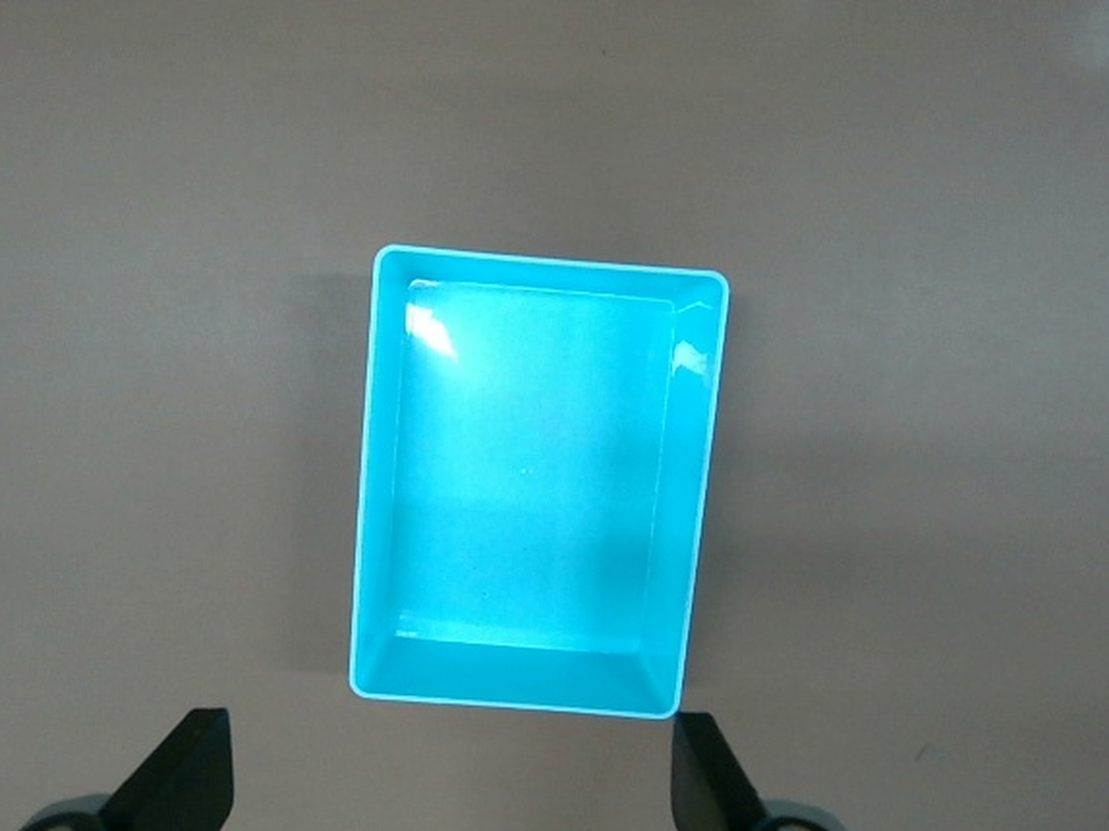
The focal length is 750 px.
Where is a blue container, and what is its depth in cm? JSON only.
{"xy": [541, 401], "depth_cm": 61.7}
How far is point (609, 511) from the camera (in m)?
0.630
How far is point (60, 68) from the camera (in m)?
0.580
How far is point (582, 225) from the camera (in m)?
0.600
